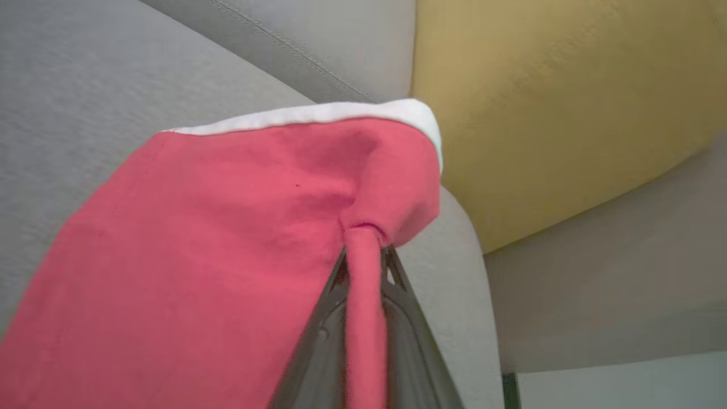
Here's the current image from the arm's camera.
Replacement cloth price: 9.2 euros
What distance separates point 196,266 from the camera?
Depth: 111 millimetres.
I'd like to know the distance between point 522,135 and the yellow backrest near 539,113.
Around 32 millimetres.
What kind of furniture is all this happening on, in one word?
Sofa
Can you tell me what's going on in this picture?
A dark gripper is pinching a pinkish-red cloth with a white edge above grey and yellow upholstered seating.
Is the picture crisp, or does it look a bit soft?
It looks a bit soft and hazy, with little fine detail.
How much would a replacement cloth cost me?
9.2 euros
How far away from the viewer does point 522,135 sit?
About 371 millimetres.
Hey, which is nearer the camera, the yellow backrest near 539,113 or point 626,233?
Closer: the yellow backrest near 539,113
